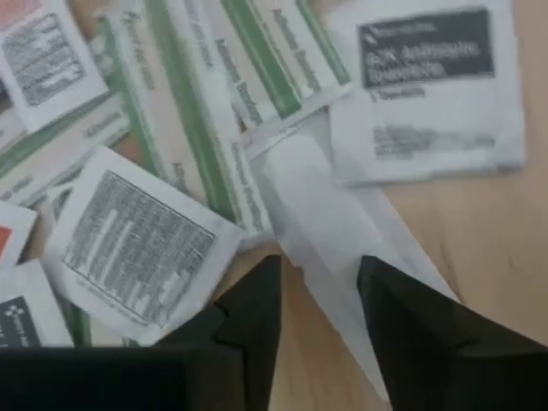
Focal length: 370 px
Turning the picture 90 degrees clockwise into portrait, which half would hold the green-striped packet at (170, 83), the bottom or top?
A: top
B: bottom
A: top
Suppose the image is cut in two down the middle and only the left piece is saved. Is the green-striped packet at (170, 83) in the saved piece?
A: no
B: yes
B: yes
